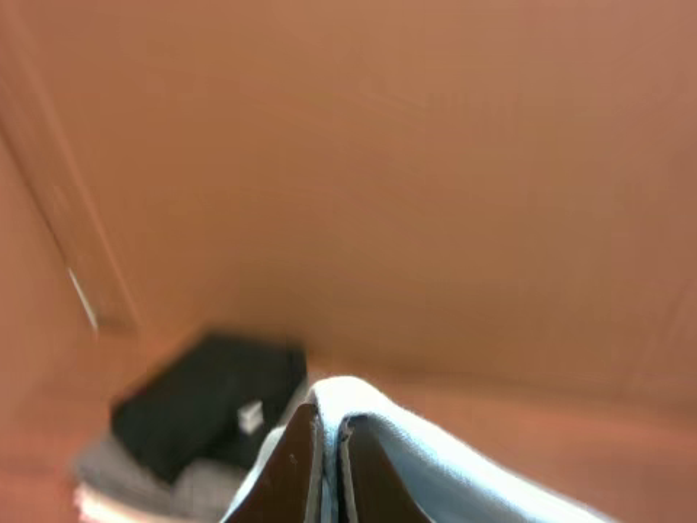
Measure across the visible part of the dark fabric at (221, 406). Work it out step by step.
Actual span ≈ 24.2 cm
Endpoints: (145, 465), (298, 347)
Span in pixels = √((298 − 145)² + (465 − 347)²) = 193 px
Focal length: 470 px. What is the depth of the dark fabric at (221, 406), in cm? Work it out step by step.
Depth = focal length × actual span / span in pixels = 470 × 24.2 / 193 = 58.9 cm
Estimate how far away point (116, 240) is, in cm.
71.5
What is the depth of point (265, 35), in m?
0.48
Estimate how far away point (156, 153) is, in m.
0.60
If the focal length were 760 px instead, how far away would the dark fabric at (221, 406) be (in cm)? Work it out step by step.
Depth = focal length × actual span / span in pixels = 760 × 24.2 / 193 = 95.3 cm
